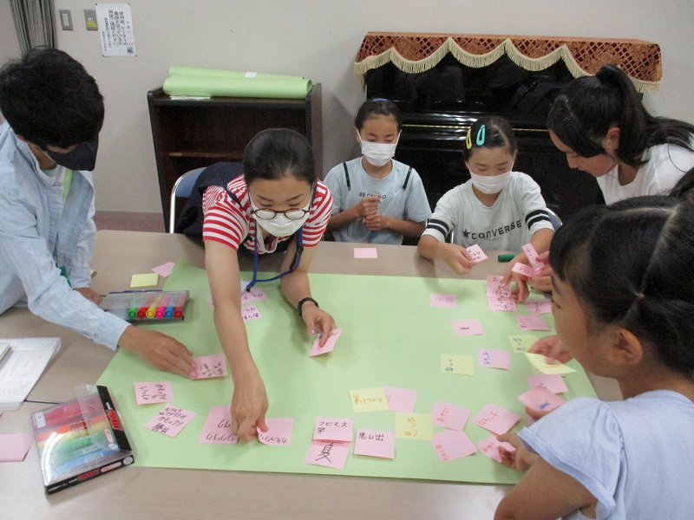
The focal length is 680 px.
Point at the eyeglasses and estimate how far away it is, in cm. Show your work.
Pixel: (285, 212)
Endpoints: (252, 214), (312, 204)
Size in the image = √((312 - 252)² + (214 - 204)²) = 61 px
Real size ≈ 14.0 cm
Depth = focal length · real size / size in the image = 680 · 14.0 / 61 = 156.1 cm
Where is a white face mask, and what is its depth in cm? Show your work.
Pixel: (281, 223)
Endpoints: (258, 224), (307, 219)
Size in the image = √((307 - 258)² + (224 - 219)²) = 49 px
Real size ≈ 11.5 cm
Depth = focal length · real size / size in the image = 680 · 11.5 / 49 = 159.6 cm
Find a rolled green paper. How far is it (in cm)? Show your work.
Pixel: (237, 87)
Endpoints: (164, 85), (311, 87)
Size in the image = √((311 - 164)² + (87 - 85)²) = 147 px
Real size ≈ 67.1 cm
Depth = focal length · real size / size in the image = 680 · 67.1 / 147 = 310.4 cm
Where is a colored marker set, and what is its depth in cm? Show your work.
Pixel: (80, 440)
Endpoints: (42, 471), (116, 410)
Size in the image = √((116 - 42)² + (471 - 410)²) = 96 px
Real size ≈ 17.8 cm
Depth = focal length · real size / size in the image = 680 · 17.8 / 96 = 126.1 cm
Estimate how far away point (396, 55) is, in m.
2.940
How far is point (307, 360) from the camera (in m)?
1.472
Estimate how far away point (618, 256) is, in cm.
101.5
